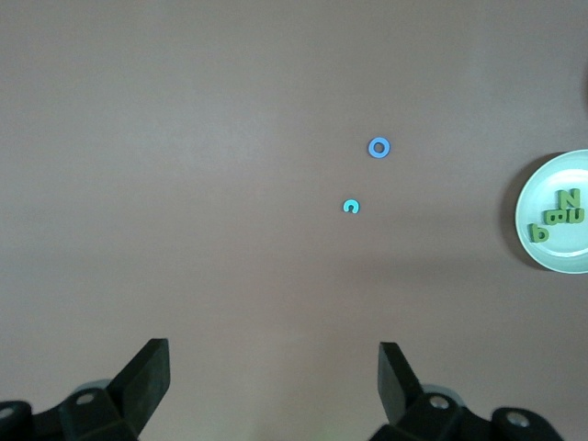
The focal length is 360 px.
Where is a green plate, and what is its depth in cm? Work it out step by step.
Pixel: (541, 189)
Opposite edges: (550, 159), (550, 269)
Size in pixels = 269 - 159 = 110 px
Physical size ~ 17.8 cm
Distance from the camera = focal length * physical size / size in pixels = 360 * 17.8 / 110 = 58.3 cm
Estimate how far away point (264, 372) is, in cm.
65.7
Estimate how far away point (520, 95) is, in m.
0.56
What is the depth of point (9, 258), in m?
0.65
